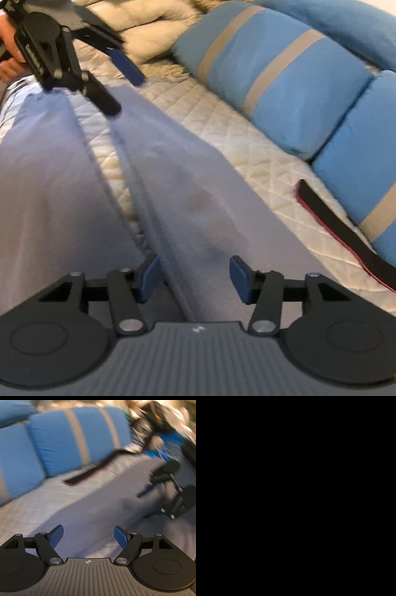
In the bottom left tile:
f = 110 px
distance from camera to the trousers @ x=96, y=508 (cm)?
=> 29.5 cm.
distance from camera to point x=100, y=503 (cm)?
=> 31.5 cm.
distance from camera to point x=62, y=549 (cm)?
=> 19.9 cm.
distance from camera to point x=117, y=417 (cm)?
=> 52.6 cm.
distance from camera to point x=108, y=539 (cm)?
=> 22.5 cm.
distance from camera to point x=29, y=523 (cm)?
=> 27.1 cm.
